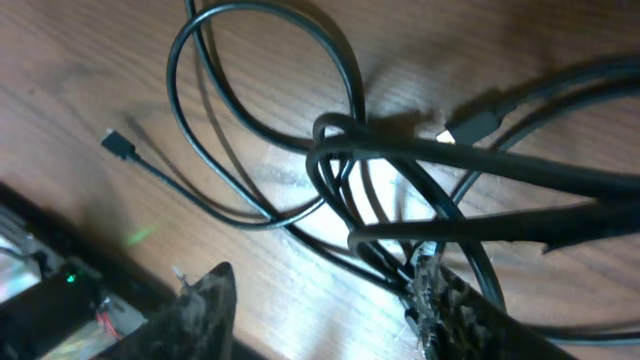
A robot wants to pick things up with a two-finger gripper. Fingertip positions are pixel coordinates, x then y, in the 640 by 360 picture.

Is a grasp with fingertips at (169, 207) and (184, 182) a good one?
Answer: No

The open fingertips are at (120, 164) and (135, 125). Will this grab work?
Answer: Yes

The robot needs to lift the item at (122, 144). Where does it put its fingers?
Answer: [[118, 168], [145, 131]]

